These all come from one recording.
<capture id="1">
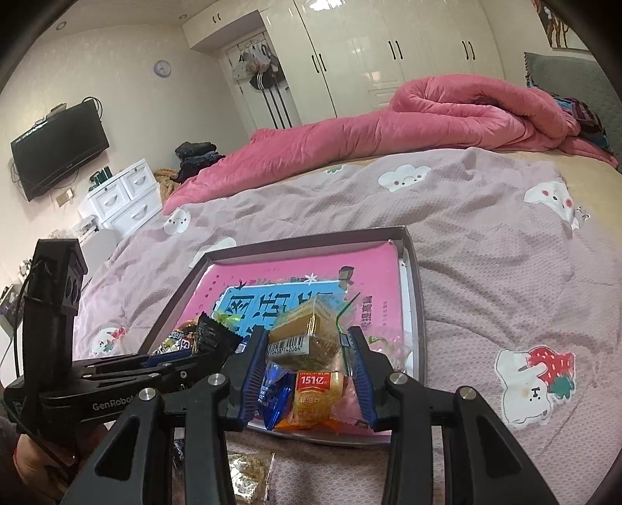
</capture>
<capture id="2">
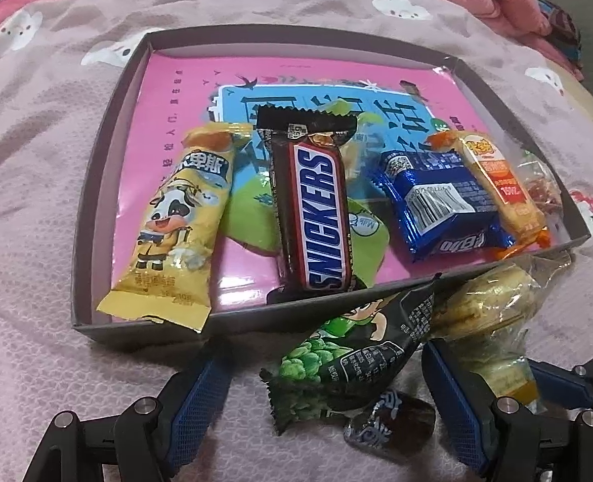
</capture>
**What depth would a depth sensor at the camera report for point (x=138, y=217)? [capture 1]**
125.9 cm

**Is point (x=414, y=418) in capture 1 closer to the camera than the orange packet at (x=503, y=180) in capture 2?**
yep

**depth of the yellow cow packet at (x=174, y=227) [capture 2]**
10.4 cm

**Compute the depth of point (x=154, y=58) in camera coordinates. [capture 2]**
19.7 cm

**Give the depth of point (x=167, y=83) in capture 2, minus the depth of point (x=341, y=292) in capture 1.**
-6.0 cm

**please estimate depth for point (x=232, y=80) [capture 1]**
239.3 cm

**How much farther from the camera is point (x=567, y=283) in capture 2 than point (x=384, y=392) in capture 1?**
8.9 cm

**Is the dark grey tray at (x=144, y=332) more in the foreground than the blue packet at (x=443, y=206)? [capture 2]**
yep

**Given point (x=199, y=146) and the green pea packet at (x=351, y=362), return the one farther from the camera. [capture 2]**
point (x=199, y=146)

